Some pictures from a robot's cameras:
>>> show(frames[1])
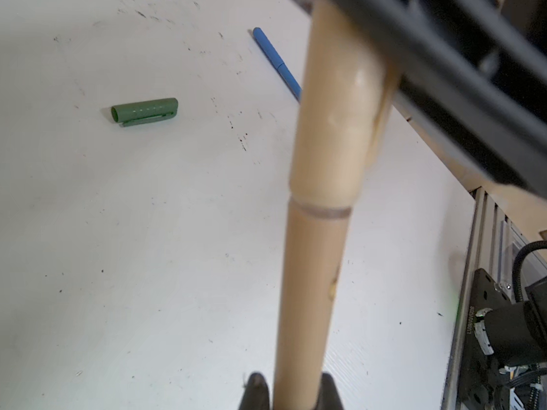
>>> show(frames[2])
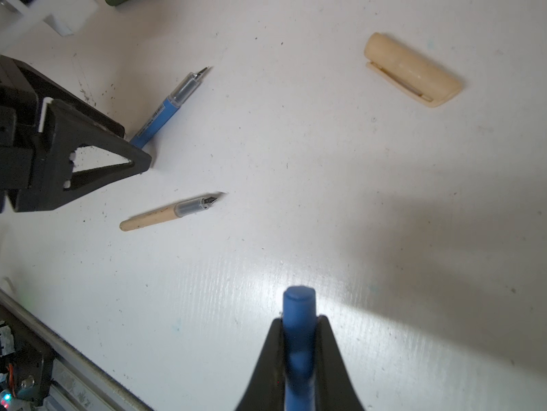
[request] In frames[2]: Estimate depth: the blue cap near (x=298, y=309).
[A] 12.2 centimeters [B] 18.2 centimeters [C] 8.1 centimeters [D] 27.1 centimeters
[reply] [C]
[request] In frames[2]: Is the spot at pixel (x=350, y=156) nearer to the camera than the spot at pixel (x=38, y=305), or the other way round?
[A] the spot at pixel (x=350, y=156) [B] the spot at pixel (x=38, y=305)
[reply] [A]
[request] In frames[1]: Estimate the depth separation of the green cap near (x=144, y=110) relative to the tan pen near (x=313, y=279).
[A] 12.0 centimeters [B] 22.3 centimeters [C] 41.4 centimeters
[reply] [B]
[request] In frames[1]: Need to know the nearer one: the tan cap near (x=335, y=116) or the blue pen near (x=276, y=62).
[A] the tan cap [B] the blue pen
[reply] [A]
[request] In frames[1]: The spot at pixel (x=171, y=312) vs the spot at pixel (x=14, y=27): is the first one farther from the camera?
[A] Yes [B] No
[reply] [B]
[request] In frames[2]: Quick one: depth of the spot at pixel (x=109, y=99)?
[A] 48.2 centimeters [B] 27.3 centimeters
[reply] [B]
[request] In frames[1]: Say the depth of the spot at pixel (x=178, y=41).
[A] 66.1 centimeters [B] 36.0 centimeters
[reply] [B]
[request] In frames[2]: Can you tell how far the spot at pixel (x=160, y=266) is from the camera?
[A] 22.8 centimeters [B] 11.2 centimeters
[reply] [A]
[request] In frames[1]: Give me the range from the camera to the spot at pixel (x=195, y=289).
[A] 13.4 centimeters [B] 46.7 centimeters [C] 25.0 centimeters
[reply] [C]
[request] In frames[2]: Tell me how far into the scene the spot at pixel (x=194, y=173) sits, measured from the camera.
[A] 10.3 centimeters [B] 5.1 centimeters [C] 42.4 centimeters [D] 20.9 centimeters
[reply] [D]
